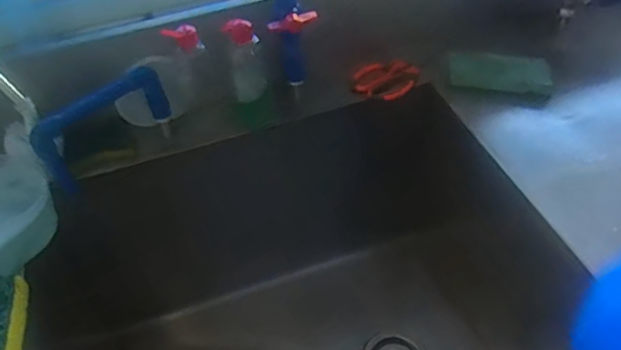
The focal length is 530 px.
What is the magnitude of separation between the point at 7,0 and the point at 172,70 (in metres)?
0.249

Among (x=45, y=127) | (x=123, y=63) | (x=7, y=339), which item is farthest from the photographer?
(x=123, y=63)

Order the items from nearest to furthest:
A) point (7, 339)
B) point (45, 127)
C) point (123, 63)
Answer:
1. point (7, 339)
2. point (45, 127)
3. point (123, 63)

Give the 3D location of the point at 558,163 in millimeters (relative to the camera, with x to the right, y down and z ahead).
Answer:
(439, -20, 943)

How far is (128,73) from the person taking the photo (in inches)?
27.61

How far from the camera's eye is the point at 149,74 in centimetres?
71.5

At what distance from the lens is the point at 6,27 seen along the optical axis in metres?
0.709

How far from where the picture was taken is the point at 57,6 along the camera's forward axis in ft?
2.508

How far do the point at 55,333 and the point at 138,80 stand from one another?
1.327 ft

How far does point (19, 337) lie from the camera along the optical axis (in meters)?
0.537

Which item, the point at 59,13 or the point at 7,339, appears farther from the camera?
the point at 59,13

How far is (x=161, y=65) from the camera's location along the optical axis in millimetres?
715

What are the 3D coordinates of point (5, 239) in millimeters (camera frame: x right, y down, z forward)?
(-357, 75, 624)

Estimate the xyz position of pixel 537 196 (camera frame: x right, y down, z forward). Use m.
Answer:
(0.411, 0.039, 0.963)

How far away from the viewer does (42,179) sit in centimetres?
67.9

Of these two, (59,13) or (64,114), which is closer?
(64,114)

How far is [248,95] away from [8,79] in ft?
0.965

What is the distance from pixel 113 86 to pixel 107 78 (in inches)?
1.27

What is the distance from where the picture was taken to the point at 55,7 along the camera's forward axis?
0.760m

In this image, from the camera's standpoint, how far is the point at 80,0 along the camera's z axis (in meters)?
0.781

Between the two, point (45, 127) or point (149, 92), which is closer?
point (45, 127)

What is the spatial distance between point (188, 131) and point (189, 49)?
0.132 meters

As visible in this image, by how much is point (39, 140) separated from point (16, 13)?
8.55 inches
